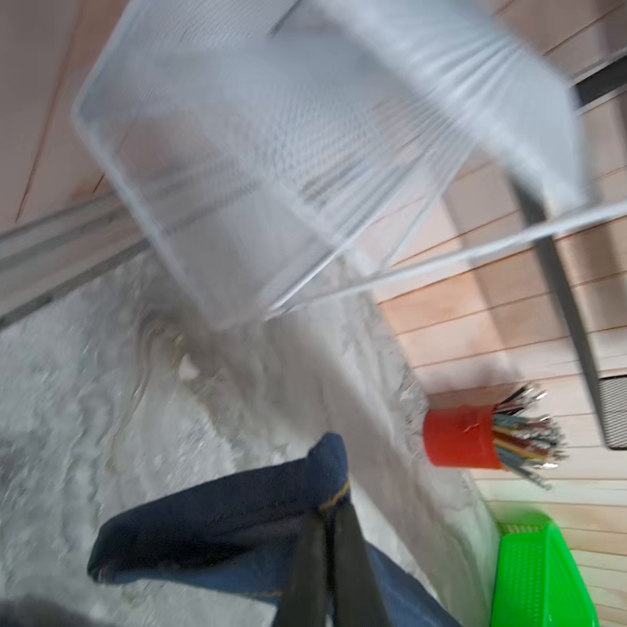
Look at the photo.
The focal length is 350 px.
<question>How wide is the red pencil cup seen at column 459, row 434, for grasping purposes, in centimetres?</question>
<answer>10.8 cm</answer>
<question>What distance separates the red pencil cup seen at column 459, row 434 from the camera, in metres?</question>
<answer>0.549 m</answer>
